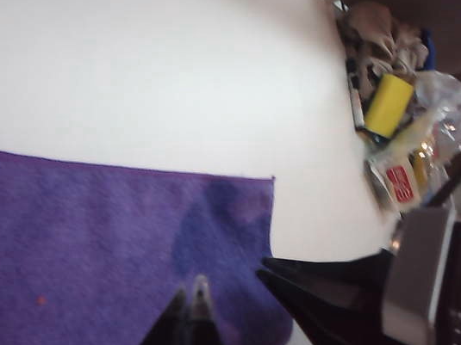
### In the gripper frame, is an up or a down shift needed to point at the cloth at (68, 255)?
down

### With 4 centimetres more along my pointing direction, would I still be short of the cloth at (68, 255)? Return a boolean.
true

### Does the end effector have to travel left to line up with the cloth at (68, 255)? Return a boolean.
true

